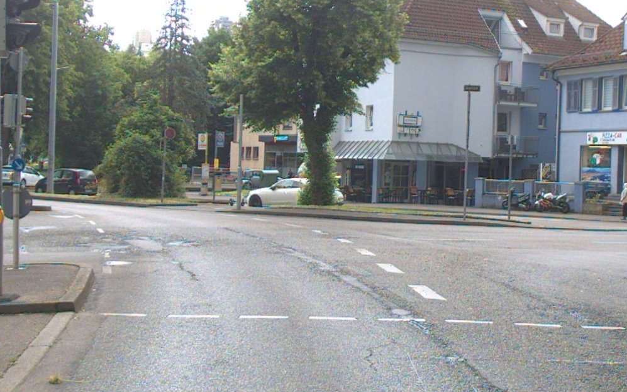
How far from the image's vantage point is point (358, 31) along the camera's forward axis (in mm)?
34546

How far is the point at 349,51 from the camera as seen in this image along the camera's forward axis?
3893 centimetres

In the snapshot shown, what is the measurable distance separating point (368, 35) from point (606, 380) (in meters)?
31.2

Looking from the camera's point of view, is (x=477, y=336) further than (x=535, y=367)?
Yes

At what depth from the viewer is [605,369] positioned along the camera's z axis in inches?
311

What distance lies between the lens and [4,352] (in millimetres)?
8170

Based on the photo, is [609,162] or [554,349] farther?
[609,162]

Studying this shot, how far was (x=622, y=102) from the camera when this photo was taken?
49687 mm

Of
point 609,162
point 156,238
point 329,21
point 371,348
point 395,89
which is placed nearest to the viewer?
point 371,348

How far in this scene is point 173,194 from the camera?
45407 mm

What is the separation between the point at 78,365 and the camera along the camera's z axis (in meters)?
7.85

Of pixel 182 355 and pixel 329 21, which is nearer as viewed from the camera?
pixel 182 355

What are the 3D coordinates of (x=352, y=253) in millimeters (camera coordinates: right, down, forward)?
(714, 991, 18426)

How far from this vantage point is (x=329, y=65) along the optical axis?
1476 inches

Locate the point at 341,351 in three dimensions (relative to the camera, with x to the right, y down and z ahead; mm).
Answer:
(235, 1237, 8534)

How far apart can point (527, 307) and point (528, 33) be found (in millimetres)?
51295

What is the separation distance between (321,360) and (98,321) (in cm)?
286

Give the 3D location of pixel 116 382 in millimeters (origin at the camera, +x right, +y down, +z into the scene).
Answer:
(-1346, 1214, 7123)

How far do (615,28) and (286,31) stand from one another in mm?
21824

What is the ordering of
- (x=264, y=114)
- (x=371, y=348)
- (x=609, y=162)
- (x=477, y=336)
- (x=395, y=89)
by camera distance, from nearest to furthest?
(x=371, y=348)
(x=477, y=336)
(x=264, y=114)
(x=609, y=162)
(x=395, y=89)

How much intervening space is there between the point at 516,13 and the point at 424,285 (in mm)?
50944

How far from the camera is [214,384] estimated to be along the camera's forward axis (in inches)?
286

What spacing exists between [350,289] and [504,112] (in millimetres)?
48682
